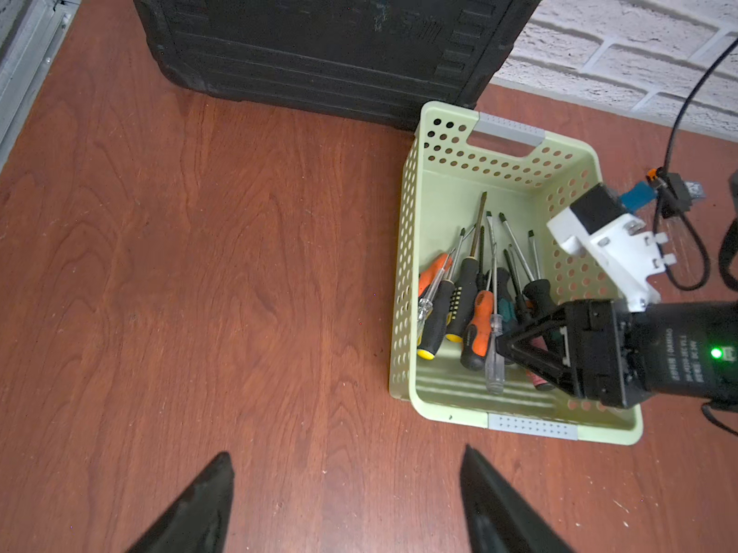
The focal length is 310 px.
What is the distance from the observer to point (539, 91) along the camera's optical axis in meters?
0.528

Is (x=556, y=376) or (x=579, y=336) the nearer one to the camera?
(x=579, y=336)

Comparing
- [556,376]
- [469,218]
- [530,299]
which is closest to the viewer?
[556,376]

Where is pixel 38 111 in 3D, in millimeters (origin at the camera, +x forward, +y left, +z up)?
(321, 364, 170)

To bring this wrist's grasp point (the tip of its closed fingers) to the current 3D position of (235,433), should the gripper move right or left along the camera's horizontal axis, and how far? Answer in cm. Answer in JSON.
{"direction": "left", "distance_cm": 11.7}

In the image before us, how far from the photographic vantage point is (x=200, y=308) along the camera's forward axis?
0.984 ft

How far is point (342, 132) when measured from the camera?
0.403 meters

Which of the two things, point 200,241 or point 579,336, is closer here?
point 579,336

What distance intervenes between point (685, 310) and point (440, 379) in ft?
0.640

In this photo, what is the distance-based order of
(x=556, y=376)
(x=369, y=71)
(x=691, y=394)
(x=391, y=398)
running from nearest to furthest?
(x=691, y=394), (x=556, y=376), (x=391, y=398), (x=369, y=71)

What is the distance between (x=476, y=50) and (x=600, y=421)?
358 millimetres

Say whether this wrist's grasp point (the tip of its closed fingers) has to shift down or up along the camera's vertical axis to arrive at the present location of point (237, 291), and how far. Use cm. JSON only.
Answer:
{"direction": "up", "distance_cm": 3.6}

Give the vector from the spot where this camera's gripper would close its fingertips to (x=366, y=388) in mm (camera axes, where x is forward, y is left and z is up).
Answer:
(218, -2, -55)

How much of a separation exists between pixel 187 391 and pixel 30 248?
20.4 cm

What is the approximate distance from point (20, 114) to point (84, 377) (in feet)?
0.994

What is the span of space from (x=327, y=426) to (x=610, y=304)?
251 mm

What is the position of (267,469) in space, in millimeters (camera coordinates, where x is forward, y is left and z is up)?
(271, 91, -163)

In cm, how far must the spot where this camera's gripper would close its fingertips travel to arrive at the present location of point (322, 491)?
22.7

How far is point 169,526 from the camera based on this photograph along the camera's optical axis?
2.34 inches

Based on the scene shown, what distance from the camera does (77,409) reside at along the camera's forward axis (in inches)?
9.87

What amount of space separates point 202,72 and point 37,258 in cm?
24.4

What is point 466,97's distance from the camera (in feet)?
1.221

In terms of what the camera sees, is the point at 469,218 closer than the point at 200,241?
No

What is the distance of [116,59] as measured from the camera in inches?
14.22

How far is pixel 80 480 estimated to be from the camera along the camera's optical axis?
0.237 metres

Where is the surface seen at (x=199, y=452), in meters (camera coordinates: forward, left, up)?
(0.262, 0.150, -0.145)

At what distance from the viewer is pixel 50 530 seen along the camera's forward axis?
0.224m
